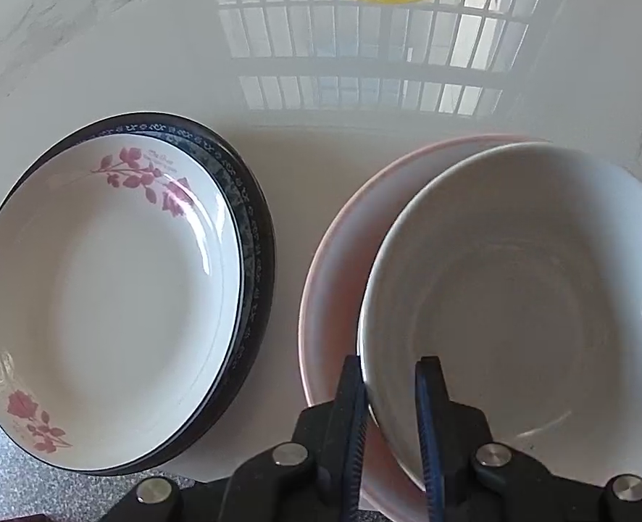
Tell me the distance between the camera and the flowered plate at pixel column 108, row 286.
21.4cm
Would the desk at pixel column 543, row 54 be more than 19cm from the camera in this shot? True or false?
True
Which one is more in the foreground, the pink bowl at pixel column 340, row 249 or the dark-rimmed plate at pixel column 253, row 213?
The pink bowl
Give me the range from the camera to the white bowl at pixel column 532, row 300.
13.9cm
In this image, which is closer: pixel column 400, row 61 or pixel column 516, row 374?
Pixel column 516, row 374
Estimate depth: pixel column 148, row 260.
21.5cm
